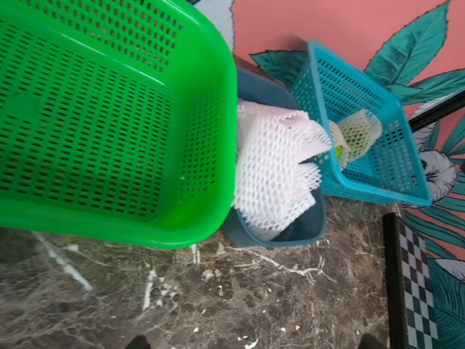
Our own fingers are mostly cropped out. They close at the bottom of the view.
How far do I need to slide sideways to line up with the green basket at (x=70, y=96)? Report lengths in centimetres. left 19.7 cm
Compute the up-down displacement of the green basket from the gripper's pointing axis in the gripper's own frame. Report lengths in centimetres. up 6.7 cm
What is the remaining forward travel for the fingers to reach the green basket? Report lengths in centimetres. 22.9 cm
